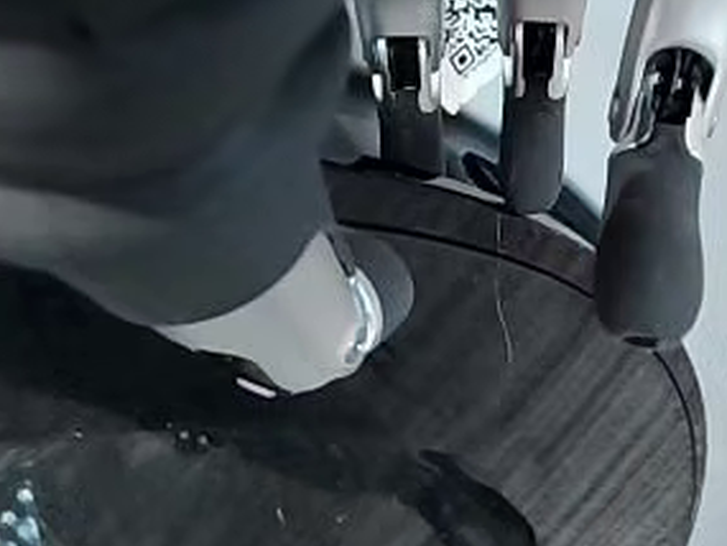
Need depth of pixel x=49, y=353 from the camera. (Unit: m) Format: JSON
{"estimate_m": 0.161}
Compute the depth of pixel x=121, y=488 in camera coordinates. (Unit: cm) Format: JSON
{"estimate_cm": 21.5}
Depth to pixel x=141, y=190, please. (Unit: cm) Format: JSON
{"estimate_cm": 6.8}
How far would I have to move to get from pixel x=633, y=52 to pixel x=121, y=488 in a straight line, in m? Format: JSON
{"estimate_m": 0.165}
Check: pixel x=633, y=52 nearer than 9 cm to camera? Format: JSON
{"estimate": false}
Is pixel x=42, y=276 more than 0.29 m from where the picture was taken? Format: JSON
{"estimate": false}
